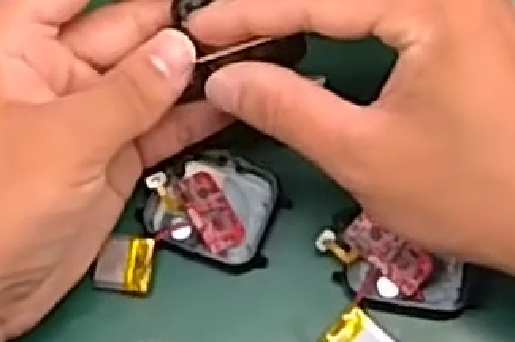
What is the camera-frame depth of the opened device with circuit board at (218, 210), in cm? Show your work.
Edges: (144, 181), (272, 223)
Physical size across the view ~ 4.8 cm
Apparent size = sqrt((272 - 144)**2 + (223 - 181)**2) = 135 px
Focal length ~ 1030 px
Depth = focal length * physical size / apparent size = 1030 * 4.8 / 135 = 36.6 cm
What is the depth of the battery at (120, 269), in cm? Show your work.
Edges: (93, 267), (154, 267)
Physical size across the view ~ 2.1 cm
Apparent size = 154 - 93 = 61 px
Depth = focal length * physical size / apparent size = 1030 * 2.1 / 61 = 35.5 cm
